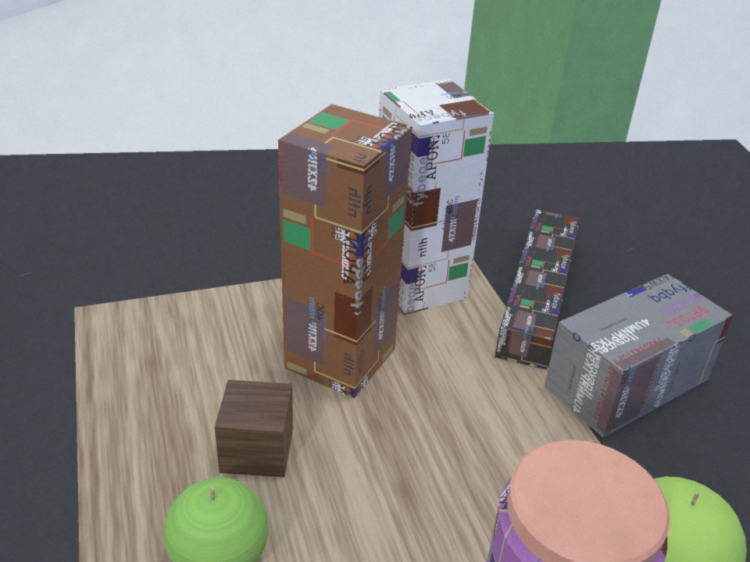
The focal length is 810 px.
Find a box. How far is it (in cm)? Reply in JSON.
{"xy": [635, 352], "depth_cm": 62.3}
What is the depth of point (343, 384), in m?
0.67
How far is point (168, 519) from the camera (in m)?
0.51
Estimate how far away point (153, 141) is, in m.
2.65
